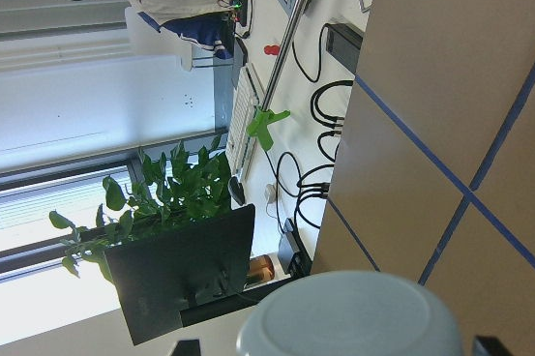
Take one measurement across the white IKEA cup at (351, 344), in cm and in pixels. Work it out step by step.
Actual size ≈ 5.5 cm
Edge pixels: (237, 344), (460, 344)
Size in pixels = 460 - 237 = 223 px
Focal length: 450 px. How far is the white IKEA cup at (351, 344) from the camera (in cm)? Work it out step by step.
Distance = focal length * actual size / size in pixels = 450 * 5.5 / 223 = 11.1 cm
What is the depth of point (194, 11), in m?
1.479
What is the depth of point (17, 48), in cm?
303.0
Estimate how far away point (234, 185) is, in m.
1.550
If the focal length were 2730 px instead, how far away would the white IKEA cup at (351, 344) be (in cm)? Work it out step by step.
Distance = focal length * actual size / size in pixels = 2730 * 5.5 / 223 = 67.3 cm
